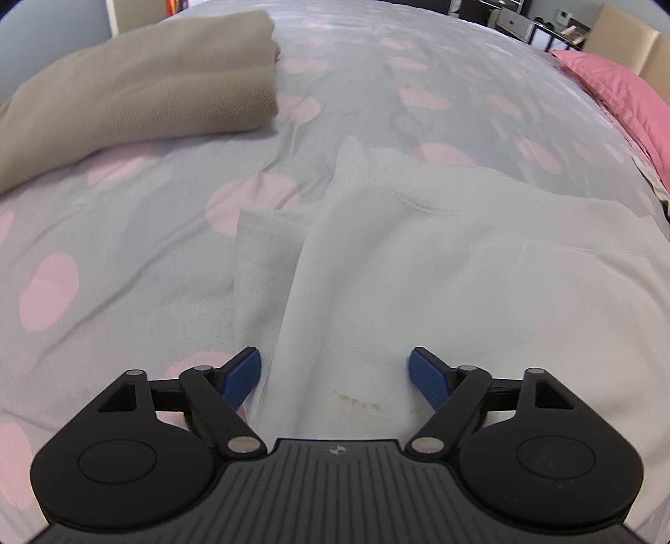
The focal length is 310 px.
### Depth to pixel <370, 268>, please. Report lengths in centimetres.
Approx. 16.8 cm

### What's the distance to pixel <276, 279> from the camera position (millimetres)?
Approx. 160 mm

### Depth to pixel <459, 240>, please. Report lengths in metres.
Approx. 0.190 m

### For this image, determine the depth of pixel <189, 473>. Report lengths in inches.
Approx. 1.9 in

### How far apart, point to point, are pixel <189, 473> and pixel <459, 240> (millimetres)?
Approx. 188 mm

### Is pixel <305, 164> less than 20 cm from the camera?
Nope

